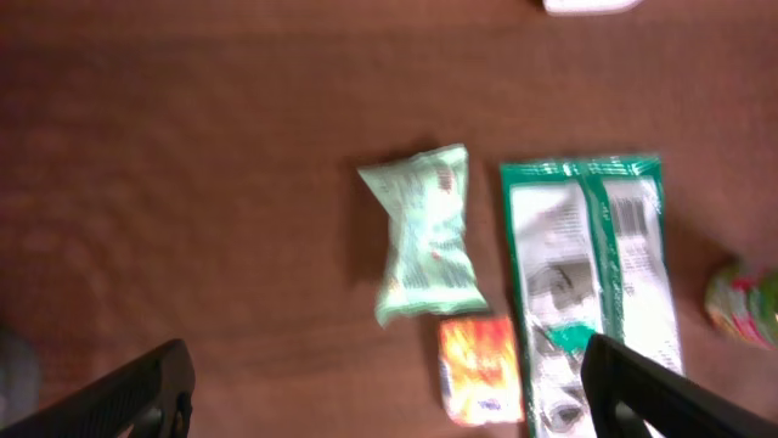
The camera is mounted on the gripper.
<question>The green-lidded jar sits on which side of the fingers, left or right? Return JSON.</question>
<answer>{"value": "right"}</answer>
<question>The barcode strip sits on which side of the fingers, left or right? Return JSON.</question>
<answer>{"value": "right"}</answer>
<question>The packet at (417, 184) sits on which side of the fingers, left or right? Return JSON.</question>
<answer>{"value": "right"}</answer>
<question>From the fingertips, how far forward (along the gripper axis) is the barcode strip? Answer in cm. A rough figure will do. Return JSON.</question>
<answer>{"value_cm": 22}</answer>
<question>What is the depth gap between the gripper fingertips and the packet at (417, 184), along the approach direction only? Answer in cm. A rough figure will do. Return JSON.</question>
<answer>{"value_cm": 20}</answer>
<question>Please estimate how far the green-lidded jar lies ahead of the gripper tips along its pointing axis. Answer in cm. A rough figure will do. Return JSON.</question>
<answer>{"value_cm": 17}</answer>
